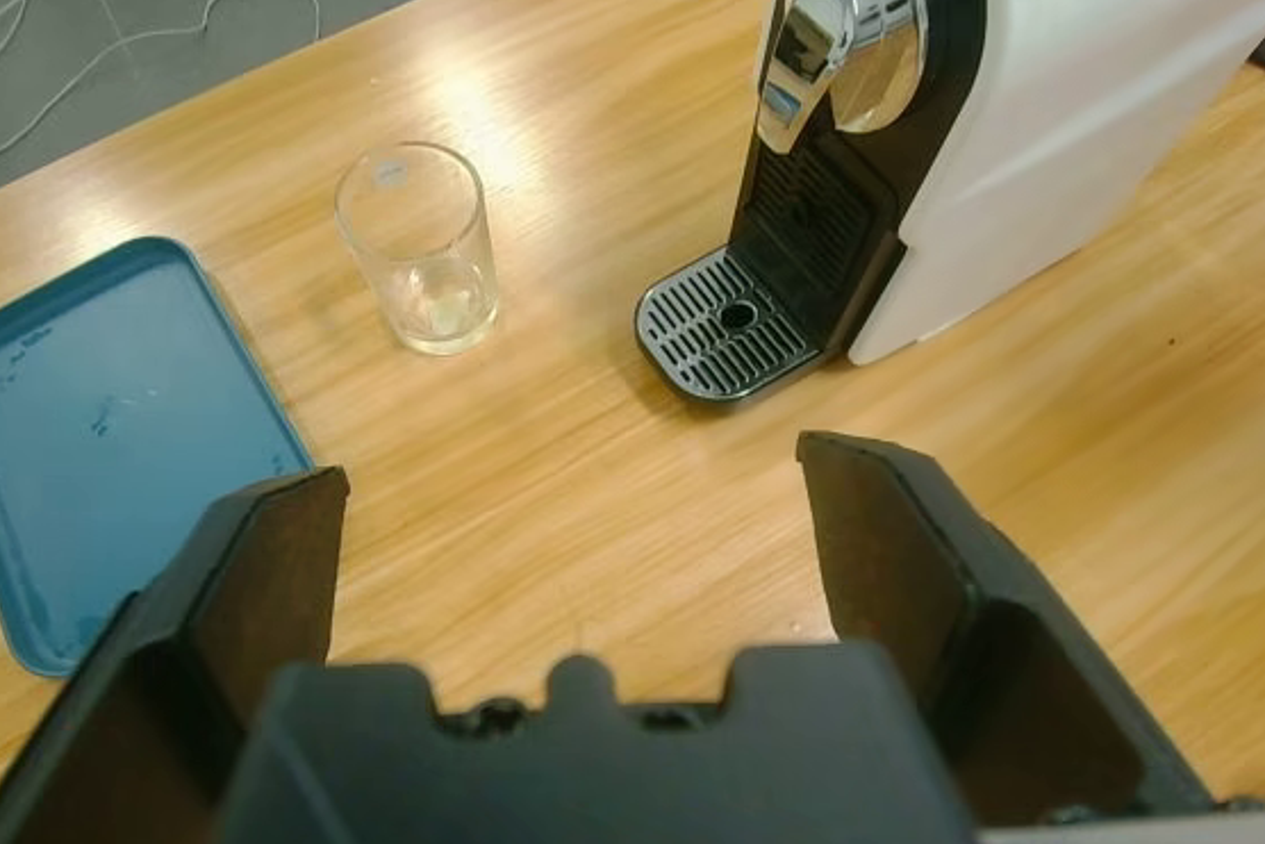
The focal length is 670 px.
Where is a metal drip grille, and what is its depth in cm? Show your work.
Position in the image: (713, 326)
Edge pixels: (665, 372), (769, 294)
Span in the image = √((769 - 665)² + (372 - 294)²) = 130 px
True span ≈ 7.2 cm
Distance = focal length · true span / span in the image = 670 · 7.2 / 130 = 37.1 cm
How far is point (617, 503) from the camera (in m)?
0.353
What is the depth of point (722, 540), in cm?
34.4
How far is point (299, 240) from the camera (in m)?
0.420
